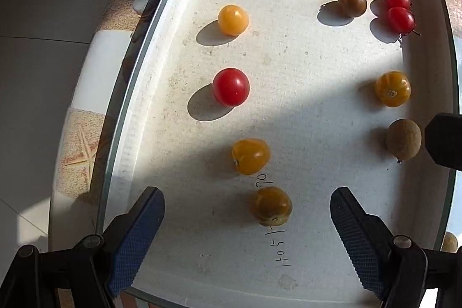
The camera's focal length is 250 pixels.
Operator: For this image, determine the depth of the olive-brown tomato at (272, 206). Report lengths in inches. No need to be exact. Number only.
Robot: 5
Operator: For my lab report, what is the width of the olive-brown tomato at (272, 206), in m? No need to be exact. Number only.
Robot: 0.02
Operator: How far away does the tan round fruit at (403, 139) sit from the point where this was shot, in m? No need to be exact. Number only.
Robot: 0.14
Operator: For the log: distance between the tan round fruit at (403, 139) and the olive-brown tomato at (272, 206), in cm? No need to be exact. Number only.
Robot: 9
